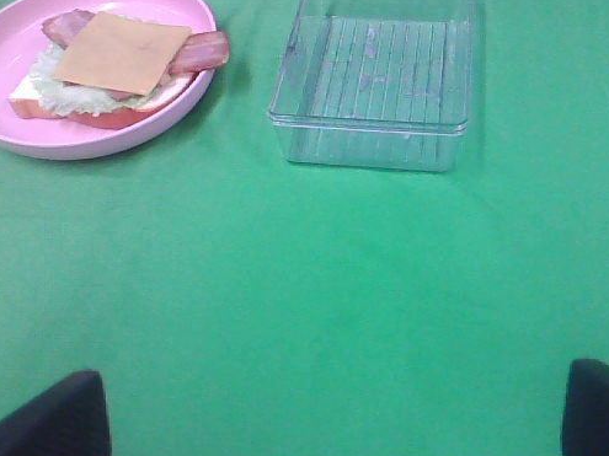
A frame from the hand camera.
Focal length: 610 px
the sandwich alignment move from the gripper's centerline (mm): 148 to the left, 35 up
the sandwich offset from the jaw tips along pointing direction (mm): 356
